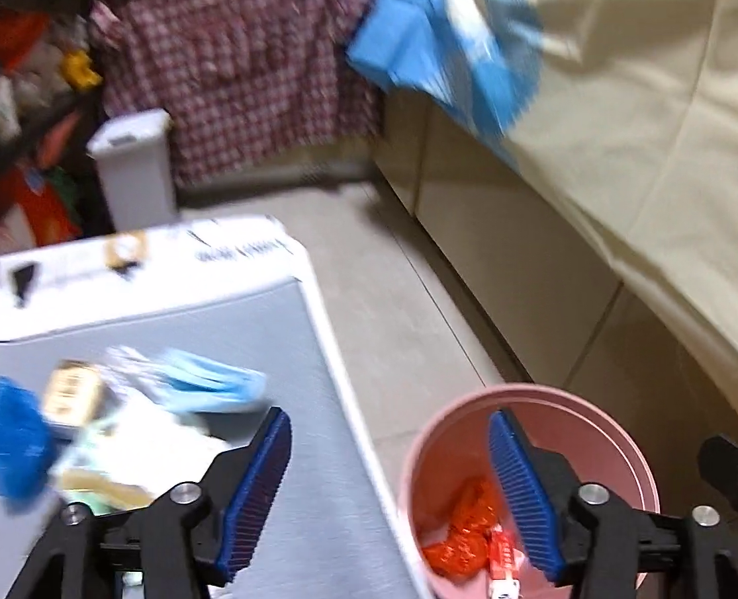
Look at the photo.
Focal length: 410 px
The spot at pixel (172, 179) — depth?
about 1045 mm
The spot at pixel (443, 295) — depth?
about 924 mm
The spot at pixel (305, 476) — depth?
about 263 mm
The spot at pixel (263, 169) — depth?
about 1195 mm
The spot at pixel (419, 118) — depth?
about 872 mm
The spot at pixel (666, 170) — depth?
about 274 mm
